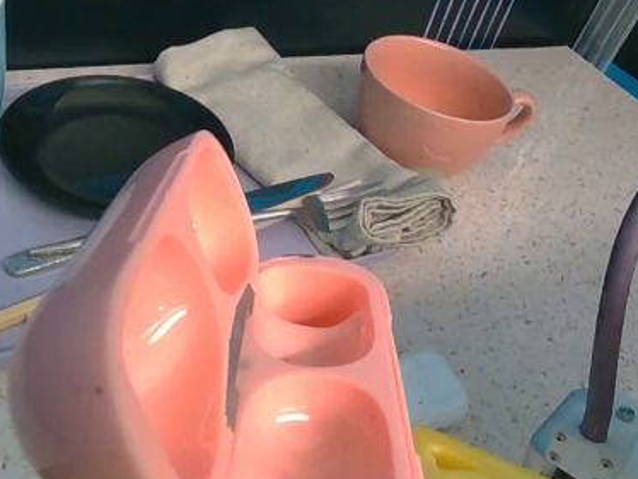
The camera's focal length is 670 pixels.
Operator: Tell me the distance between the camera and point (551, 336).
[A] 43.8 centimeters
[B] 22.7 centimeters
Robot: [A]
Operator: What distance is there between point (222, 7) and the open pink charging case at (263, 415)?
[A] 53.2 centimeters
[B] 77.1 centimeters
Robot: [A]
Operator: Between the open pink charging case at (263, 415) and point (507, 67), which is nearer the lens?
[A] point (507, 67)
[B] the open pink charging case at (263, 415)
Robot: [B]
Operator: Tell me the distance between the camera and point (222, 7).
[A] 55.2 centimeters
[B] 199.8 centimeters
[C] 105.0 centimeters
Robot: [A]
Operator: Answer this for the image: point (79, 58) closer to the camera than point (362, 374)?
[A] No
[B] Yes
Robot: [A]
Operator: distance camera point (430, 270)
[A] 97.9 centimeters
[B] 45.3 centimeters
[C] 20.9 centimeters
Robot: [B]
Operator: what is distance of point (98, 251) to the camera
[A] 6.3 centimeters
[B] 12.6 centimeters
[C] 1.6 centimeters
[D] 3.1 centimeters
Robot: [A]
Operator: Tell me how far it is between point (98, 251) and point (507, 67).
[A] 72.8 centimeters
[B] 37.4 centimeters
Robot: [A]
